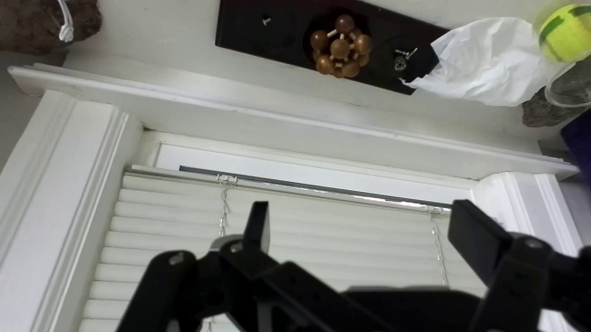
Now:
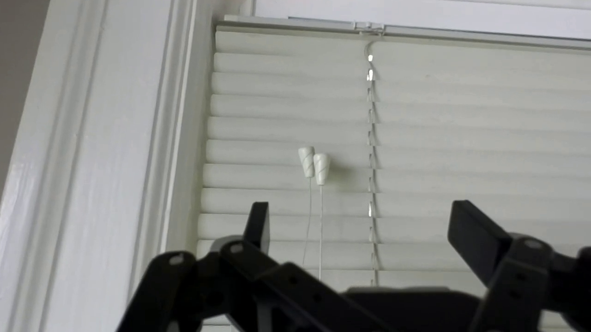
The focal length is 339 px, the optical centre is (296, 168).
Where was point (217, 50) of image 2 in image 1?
[123, 187]
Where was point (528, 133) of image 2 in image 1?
[319, 250]
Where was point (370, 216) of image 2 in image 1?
hidden
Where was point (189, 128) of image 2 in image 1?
[92, 239]
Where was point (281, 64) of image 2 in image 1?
[165, 199]
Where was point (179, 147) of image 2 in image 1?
[82, 251]
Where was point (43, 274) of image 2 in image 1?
out of view
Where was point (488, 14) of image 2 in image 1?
[310, 173]
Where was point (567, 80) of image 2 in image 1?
[344, 219]
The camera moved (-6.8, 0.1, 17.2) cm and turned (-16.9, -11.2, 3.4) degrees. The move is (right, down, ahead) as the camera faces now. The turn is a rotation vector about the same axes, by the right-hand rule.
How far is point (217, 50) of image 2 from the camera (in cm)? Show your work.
In image 1: (123, 187)
Lens distortion: small
With the camera's turn undone = (123, 187) rotated by (16.9, 11.2, -3.4) degrees = (196, 96)
Disparity in y = 96 - 50 = 46 px
Pixels from centre = 96 - 168 = -72 px
Depth = (focal length * move down - pixels from centre * move ahead) / disparity = (339 * 0.1 - (-72) * 17.2) / 46 = (33.9 - (-1238.4)) / 46 = 1272.3 / 46 = 27.7 cm
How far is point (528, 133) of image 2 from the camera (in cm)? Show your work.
In image 1: (319, 250)
Lens distortion: small
With the camera's turn undone = (319, 250) rotated by (16.9, 11.2, -3.4) degrees = (388, 146)
Disparity in x = 388 - 528 = -140 px
Pixels from centre = 388 - 296 = 92 px
Depth = (focal length * move right - pixels from centre * move ahead) / disparity = (339 * (-6.8) - 92 * 17.2) / (-140) = (-2305.2 - 1582.4) / (-140) = -3887.6 / (-140) = 27.8 cm
